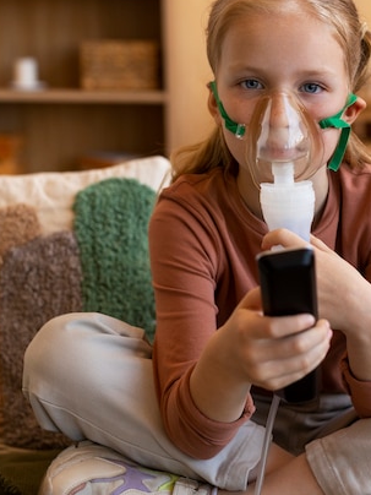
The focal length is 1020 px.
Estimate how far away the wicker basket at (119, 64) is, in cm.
380.9
